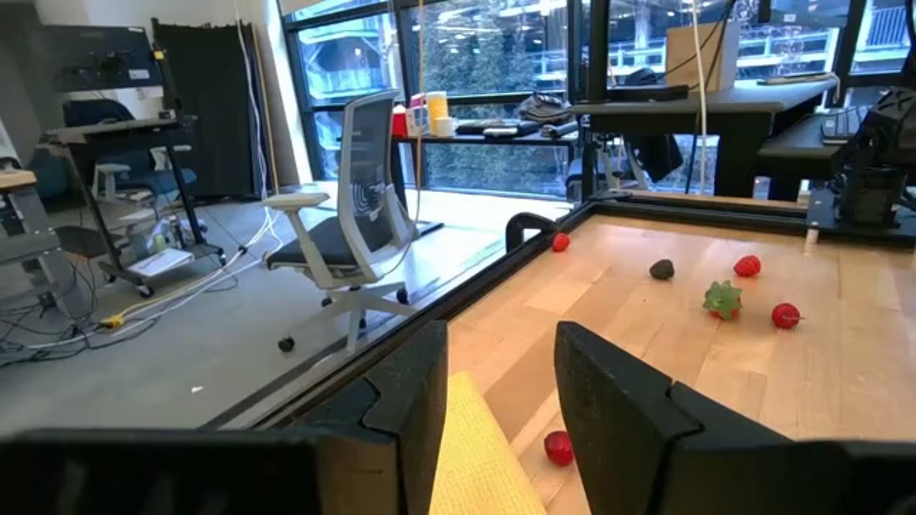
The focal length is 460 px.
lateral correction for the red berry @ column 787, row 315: right
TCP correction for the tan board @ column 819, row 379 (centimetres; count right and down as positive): (28, 16)
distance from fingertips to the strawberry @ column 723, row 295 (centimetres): 43
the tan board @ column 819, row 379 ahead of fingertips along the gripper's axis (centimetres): 22
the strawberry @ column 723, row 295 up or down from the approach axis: down
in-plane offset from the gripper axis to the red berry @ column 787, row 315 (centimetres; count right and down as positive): (30, 14)
